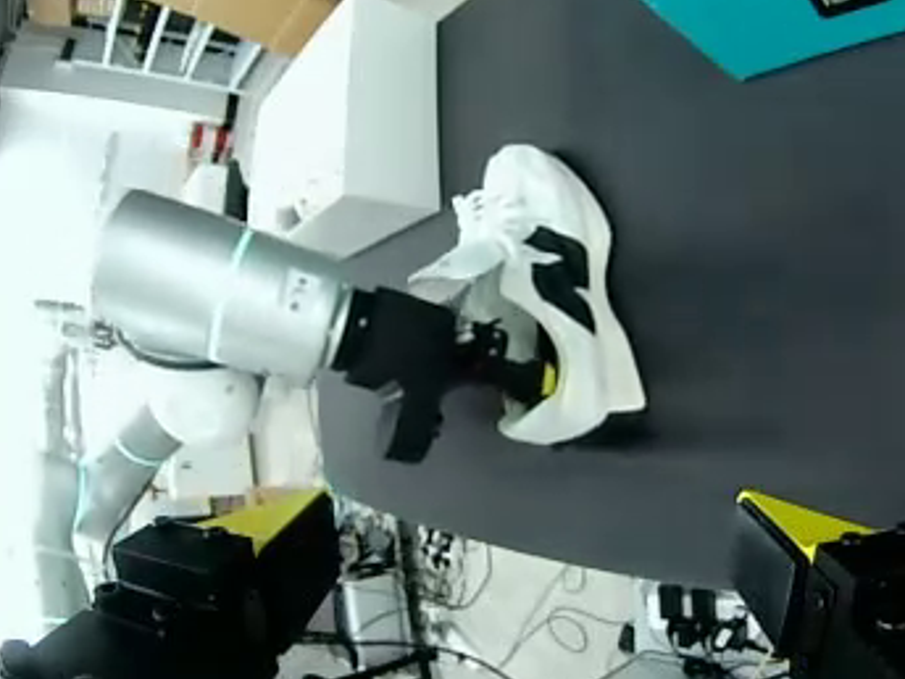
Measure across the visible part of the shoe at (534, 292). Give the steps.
Physical size ≈ 23.4 cm
Edge pixels: (472, 192), (612, 415)
Apparent size = √((612 − 472)² + (415 − 192)²) = 263 px
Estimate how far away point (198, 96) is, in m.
4.436
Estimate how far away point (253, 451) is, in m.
3.569
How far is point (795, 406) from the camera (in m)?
0.373
